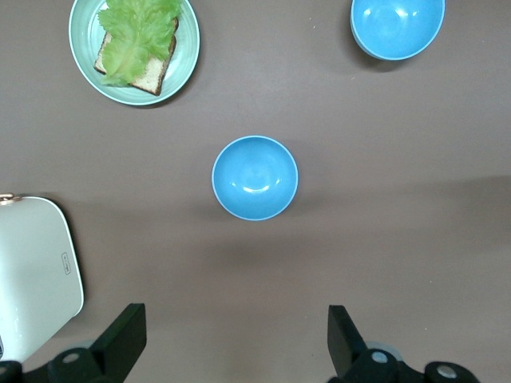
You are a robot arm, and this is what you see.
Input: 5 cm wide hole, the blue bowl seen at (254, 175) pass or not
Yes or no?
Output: no
